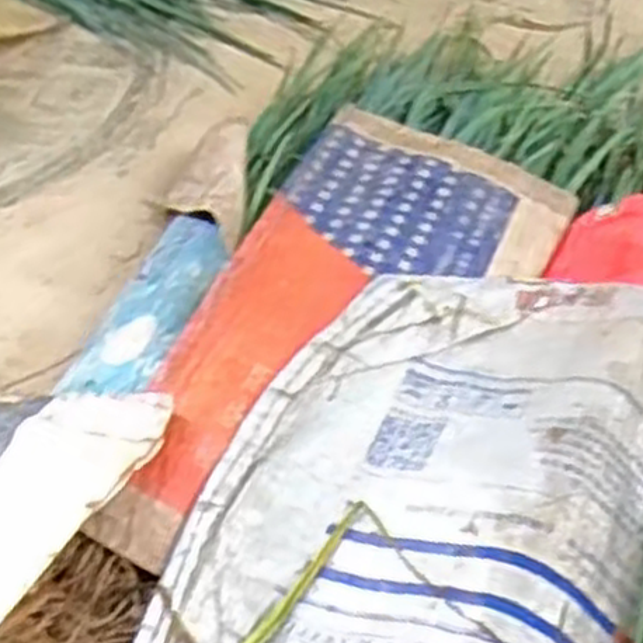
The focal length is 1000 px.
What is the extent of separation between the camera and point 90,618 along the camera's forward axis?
0.66 meters

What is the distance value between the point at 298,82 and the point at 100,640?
2.892ft

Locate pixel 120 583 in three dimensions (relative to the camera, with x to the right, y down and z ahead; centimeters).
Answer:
(-14.3, 18.6, 68.8)

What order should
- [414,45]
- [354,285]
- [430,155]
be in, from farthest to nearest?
[414,45] > [430,155] > [354,285]

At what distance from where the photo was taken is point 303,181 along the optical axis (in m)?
0.95

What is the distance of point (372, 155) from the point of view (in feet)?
3.28

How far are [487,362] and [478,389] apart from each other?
0.102ft

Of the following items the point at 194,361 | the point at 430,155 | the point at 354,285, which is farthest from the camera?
the point at 430,155

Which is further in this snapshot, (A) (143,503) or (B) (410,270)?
(B) (410,270)

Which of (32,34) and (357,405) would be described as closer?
(357,405)

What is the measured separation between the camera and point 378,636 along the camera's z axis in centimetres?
63.5

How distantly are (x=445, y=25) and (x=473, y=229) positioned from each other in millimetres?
549

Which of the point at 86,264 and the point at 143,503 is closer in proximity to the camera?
the point at 143,503

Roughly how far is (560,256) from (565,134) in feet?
0.84

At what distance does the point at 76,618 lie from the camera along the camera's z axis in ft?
2.16

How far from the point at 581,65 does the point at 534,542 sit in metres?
0.89

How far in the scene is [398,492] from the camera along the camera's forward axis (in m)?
0.73

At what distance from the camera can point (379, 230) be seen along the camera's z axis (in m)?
0.93

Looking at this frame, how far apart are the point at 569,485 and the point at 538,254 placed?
32.7cm

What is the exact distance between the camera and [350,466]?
752 mm

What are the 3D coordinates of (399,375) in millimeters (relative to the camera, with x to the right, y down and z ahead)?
(63, 45, 817)

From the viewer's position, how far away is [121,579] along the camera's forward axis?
689mm

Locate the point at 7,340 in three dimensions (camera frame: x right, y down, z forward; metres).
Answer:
(-0.332, 0.020, 1.037)
